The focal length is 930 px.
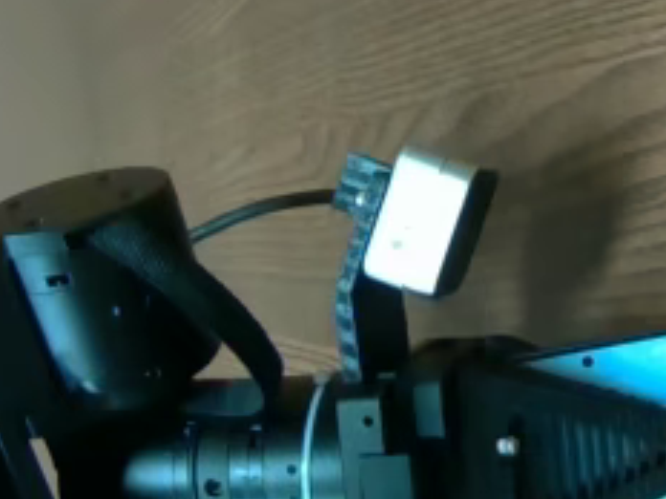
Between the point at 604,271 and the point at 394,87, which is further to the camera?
the point at 394,87

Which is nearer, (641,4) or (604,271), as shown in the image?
(641,4)

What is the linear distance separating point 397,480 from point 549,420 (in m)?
0.050

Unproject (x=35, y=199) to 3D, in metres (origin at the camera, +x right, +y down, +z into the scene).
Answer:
(-0.088, -0.015, 0.311)

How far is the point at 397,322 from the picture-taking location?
296 mm

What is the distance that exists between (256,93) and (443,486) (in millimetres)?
371

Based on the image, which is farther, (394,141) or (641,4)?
(394,141)

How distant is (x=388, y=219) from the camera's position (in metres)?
0.275

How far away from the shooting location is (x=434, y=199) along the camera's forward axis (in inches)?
10.64

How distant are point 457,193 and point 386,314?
0.048 meters

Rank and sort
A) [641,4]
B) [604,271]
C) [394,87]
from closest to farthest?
[641,4]
[604,271]
[394,87]

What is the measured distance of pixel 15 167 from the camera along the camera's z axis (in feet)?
3.140

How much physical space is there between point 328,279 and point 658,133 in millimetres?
276

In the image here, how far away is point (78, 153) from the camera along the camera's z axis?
97.6 centimetres

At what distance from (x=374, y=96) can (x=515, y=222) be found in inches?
4.82

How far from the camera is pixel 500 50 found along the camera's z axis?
0.360 m

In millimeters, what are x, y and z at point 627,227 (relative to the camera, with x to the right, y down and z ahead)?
(101, -8, 306)

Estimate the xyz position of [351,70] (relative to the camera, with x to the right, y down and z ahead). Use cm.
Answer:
(1.2, -9.0, 47.7)

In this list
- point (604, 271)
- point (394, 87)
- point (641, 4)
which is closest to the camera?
point (641, 4)

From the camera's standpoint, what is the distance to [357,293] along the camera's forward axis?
0.922 feet

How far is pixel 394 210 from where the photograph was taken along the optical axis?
0.275 meters

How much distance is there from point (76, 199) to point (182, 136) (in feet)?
1.478

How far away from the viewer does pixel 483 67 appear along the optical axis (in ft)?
1.219
